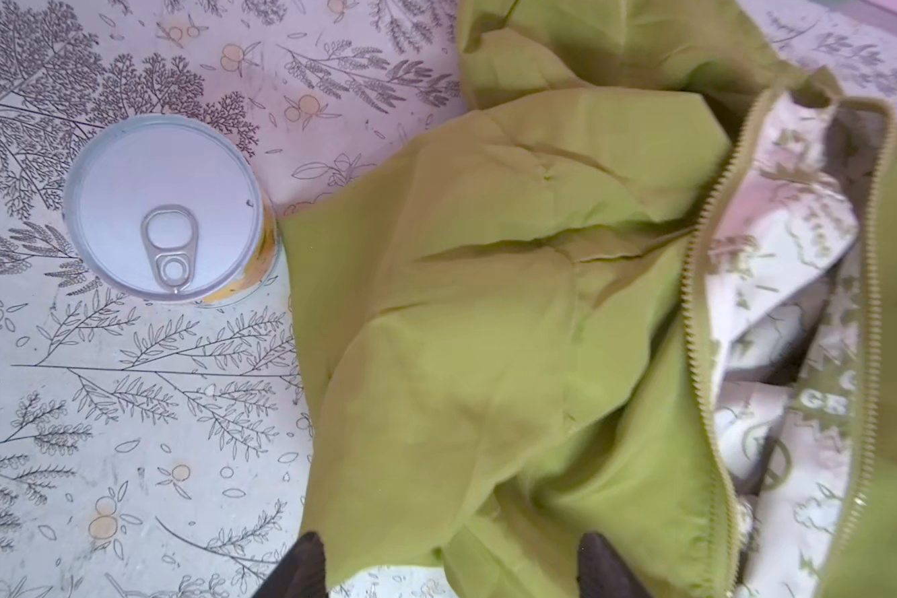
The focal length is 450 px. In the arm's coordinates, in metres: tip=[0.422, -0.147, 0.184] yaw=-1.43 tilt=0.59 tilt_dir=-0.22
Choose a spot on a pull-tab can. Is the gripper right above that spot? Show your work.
Pull-tab can: pixel (169, 207)
Going straight down, the gripper lands at: (399, 458)
Offset right in the picture ≈ -0.094 m
Offset up in the picture ≈ 0.096 m
Picture right, in the arm's axes = (cos(yaw), sin(yaw)) = (cos(-1.43), sin(-1.43)) = (0.140, -0.990)
Picture up, in the arm's axes = (-sin(yaw), cos(yaw)) = (0.990, 0.140)
Move = offset right * picture right + offset up * picture up = -0.094 * (0.140, -0.990) + 0.096 * (0.990, 0.140) = (0.082, 0.107) m
Target = tip + move = (0.422, -0.147) + (0.082, 0.107) = (0.504, -0.040) m
Length of the move = sqrt(0.082^2 + 0.107^2) = 0.135 m
Lined up (within 0.02 m)? 0.135 >= 0.02, so no
